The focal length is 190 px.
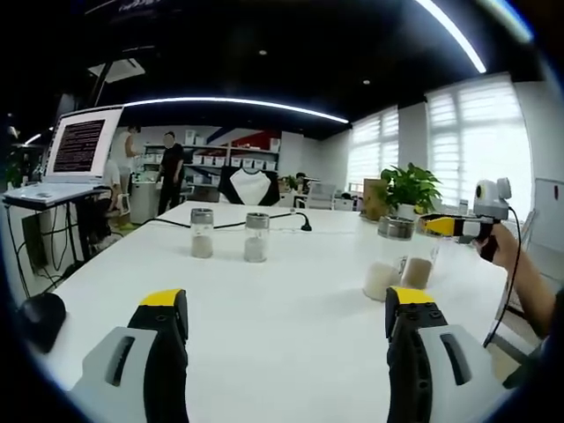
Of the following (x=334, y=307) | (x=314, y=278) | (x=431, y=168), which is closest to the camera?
(x=334, y=307)

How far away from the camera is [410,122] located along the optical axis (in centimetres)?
229.1

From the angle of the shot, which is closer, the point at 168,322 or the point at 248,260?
the point at 168,322

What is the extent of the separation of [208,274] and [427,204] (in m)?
1.066

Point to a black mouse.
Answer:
(40,317)

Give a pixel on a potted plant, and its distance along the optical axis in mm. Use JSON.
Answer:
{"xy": [409, 189], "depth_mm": 809}

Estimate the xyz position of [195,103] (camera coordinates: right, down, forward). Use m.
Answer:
(-2.296, -2.617, 3.608)

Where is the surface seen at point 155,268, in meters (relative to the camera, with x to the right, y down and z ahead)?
(-0.218, 0.096, 0.236)

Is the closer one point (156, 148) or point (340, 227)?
point (340, 227)

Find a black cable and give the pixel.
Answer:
(306, 226)

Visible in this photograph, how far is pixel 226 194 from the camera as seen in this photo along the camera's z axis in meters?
1.230

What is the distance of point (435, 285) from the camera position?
251 mm

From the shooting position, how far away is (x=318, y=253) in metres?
0.420

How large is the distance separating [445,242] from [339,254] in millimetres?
589

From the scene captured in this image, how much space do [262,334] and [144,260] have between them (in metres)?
0.249

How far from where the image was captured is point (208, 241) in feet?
1.048

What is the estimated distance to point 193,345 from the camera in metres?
0.119

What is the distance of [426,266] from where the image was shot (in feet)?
0.783

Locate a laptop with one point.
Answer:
[79, 144]

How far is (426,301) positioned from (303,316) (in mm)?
151

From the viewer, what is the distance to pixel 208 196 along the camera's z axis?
4447mm
